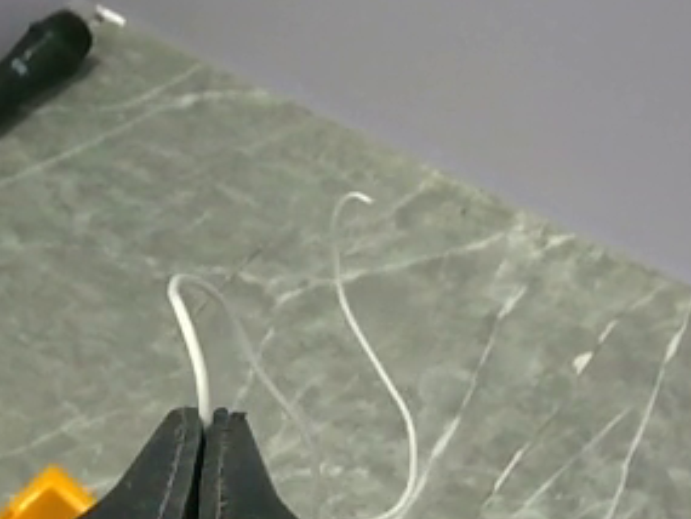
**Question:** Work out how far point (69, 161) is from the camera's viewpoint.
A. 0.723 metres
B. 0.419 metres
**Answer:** A.

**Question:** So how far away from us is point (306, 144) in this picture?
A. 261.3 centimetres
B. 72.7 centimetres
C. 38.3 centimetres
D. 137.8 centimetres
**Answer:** B.

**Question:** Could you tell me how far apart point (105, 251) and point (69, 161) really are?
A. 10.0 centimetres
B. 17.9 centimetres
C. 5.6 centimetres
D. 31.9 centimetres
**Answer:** A.

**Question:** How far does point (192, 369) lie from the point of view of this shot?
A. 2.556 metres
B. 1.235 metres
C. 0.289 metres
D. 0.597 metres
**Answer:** D.

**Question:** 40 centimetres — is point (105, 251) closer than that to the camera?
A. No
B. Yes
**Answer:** A.

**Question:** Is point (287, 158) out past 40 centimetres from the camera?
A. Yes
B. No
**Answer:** A.

